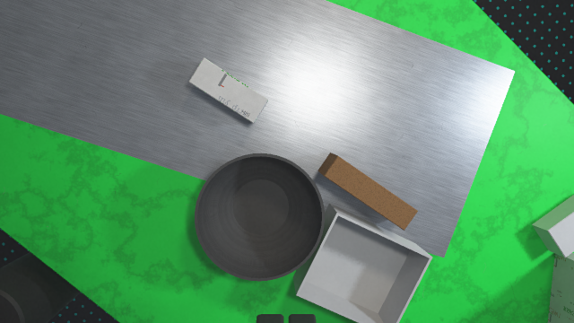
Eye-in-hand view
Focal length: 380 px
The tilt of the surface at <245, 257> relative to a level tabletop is 56°.
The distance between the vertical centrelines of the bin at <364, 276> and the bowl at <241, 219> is 5 inches.
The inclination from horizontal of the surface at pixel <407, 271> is 90°.
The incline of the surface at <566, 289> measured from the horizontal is 90°.
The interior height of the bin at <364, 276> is 2 inches.
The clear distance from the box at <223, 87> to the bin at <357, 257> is 5 inches.
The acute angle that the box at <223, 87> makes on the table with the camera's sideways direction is 33°.
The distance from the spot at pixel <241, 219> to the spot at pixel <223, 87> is 6 inches.
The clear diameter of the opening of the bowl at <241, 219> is 5 inches.
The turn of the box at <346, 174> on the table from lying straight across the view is 34°.
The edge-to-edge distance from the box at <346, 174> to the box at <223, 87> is 4 inches.
